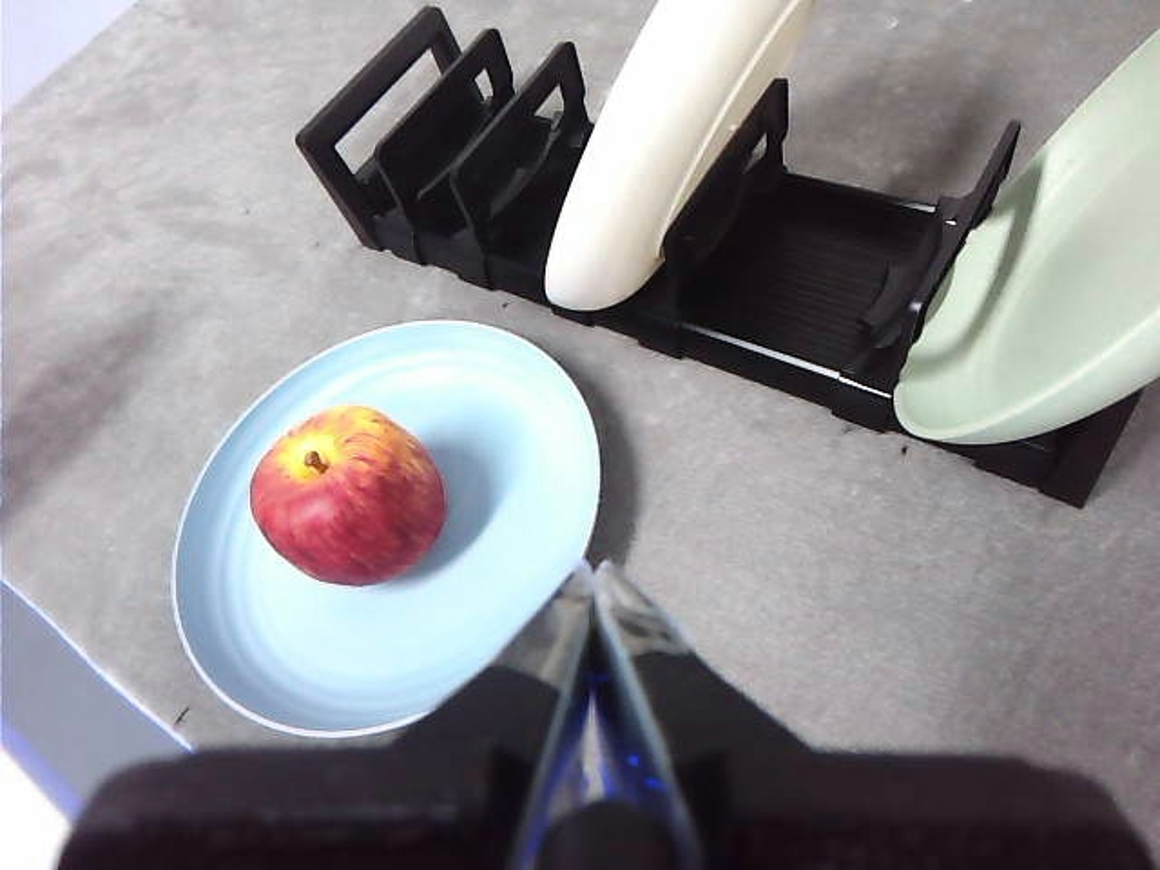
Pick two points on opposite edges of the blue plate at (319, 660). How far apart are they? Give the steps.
Actual size ≈ 20.0 cm
Endpoints: (214, 689), (546, 357)
Size in the image = √((546 − 214)² + (689 − 357)²) = 470 px
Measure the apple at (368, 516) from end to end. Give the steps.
Actual size ≈ 7.4 cm
Endpoints: (287, 435), (414, 562)
Size in the image = √((414 − 287)² + (562 − 435)²) = 180 px
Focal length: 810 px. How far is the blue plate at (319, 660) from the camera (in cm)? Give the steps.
Distance = focal length × actual size / size in the image = 810 × 20.0 / 470 = 34.5 cm
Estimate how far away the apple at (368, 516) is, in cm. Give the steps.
Distance = focal length × actual size / size in the image = 810 × 7.4 / 180 = 33.3 cm
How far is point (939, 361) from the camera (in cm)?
33.7
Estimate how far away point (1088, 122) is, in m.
0.341
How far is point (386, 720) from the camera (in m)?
0.319
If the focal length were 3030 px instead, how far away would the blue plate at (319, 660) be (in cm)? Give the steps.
Distance = focal length × actual size / size in the image = 3030 × 20.0 / 470 = 128.9 cm
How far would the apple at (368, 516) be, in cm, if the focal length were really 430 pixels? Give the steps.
Distance = focal length × actual size / size in the image = 430 × 7.4 / 180 = 17.7 cm
